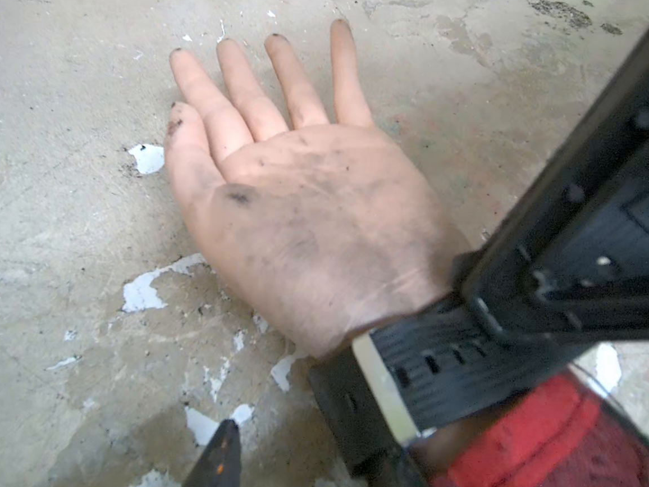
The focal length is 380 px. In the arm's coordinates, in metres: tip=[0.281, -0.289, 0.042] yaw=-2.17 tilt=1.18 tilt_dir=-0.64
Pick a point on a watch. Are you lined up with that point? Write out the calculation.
Watch: pixel (430, 364)
Spot straight below the gripper: (297, 469)
Gap right in the picture ≈ 0.026 m
Gap up in the picture ≈ 0.010 m
Picture right, in the arm's axes = (cos(yaw), sin(yaw)) = (cos(-2.17), sin(-2.17)) = (-0.564, -0.826)
Picture up, in the arm's axes = (-sin(yaw), cos(yaw)) = (0.826, -0.564)
Move = gap right × picture right + gap up × picture up = 0.026 × (-0.564, -0.826) + 0.010 × (0.826, -0.564) = (-0.006, -0.027) m
Target = tip + move = (0.281, -0.289) + (-0.006, -0.027) = (0.275, -0.316) m
Distance to move = √((-0.006)² + (-0.027)²) = 0.028 m
Lined up (within 0.02 m)? 0.028 ≥ 0.02, so no
